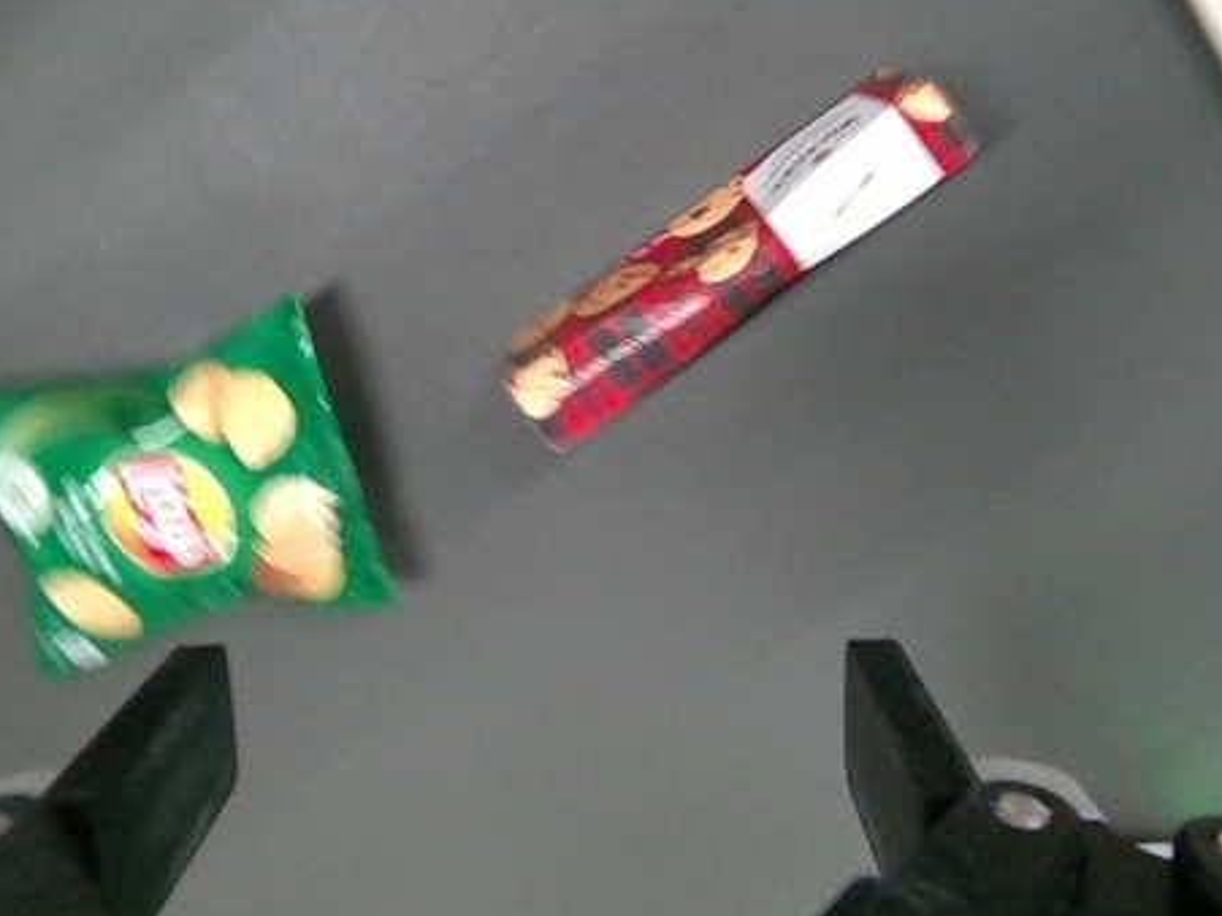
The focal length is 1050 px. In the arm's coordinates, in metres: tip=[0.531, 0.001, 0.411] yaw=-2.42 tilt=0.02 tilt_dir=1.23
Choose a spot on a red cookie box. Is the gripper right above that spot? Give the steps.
Red cookie box: at (741, 264)
Spot straight below the gripper: (595, 268)
Offset right in the image ≈ 0.073 m
Offset up in the image ≈ 0.008 m
Image right, in the arm's axes = (cos(yaw), sin(yaw)) = (cos(-2.42), sin(-2.42)) = (-0.751, -0.661)
Image up, in the arm's axes = (-sin(yaw), cos(yaw)) = (0.661, -0.751)
Move = offset right × image right + offset up × image up = 0.073 × (-0.751, -0.661) + 0.008 × (0.661, -0.751) = (-0.050, -0.054) m
Target = tip + move = (0.531, 0.001) + (-0.050, -0.054) = (0.481, -0.053) m
Distance to move = √((-0.050)² + (-0.054)²) = 0.074 m
Lined up (within 0.02 m)? 0.074 ≥ 0.02, so no
